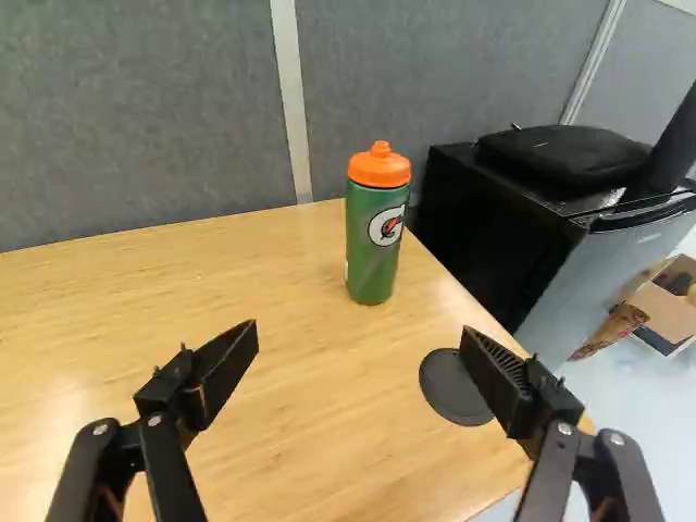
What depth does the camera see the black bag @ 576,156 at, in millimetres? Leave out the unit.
504

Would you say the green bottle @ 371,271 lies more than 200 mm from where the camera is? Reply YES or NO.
YES

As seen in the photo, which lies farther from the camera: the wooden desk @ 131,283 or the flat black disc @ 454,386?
wooden desk

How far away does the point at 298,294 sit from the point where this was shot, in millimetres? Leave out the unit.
429

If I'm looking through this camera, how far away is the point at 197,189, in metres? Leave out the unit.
0.560

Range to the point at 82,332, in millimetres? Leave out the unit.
356

